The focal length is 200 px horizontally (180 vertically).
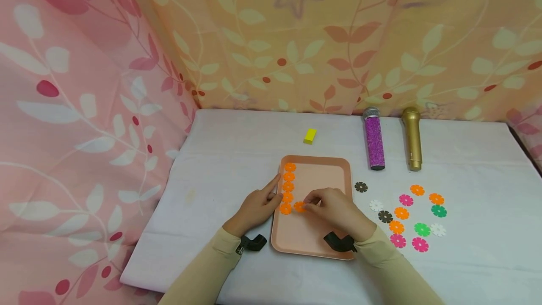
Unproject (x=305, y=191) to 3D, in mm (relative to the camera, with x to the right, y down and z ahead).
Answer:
(91, 116, 534)

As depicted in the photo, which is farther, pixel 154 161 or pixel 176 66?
pixel 176 66

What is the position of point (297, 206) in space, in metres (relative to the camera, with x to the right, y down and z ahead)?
(0.059, 0.140, 0.460)

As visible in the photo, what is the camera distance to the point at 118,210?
431 millimetres

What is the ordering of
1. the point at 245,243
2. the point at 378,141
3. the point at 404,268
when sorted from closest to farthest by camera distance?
the point at 404,268 < the point at 245,243 < the point at 378,141

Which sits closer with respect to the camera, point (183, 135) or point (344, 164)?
point (344, 164)

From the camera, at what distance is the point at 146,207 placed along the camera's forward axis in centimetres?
51.2

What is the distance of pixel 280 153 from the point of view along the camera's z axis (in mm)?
618

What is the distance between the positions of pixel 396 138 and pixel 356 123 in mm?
128

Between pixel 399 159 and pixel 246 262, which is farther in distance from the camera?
pixel 399 159

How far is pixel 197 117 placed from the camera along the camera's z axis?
69.7 cm

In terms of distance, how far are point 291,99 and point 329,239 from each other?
0.468 m

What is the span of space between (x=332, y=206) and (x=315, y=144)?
27.9 centimetres

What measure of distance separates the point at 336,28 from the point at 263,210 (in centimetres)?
47.8

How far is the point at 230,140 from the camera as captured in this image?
0.654 metres

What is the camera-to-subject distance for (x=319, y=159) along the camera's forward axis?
561 millimetres

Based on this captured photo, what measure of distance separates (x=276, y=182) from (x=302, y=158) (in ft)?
0.391

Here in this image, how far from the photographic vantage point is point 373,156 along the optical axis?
549mm

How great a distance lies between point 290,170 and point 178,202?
0.323 metres

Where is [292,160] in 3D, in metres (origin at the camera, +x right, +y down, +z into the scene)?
(0.060, 0.025, 0.576)

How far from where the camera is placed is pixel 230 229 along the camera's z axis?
43.0 cm

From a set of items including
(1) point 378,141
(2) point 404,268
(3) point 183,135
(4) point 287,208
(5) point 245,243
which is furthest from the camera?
(3) point 183,135

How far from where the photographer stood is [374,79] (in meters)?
0.561
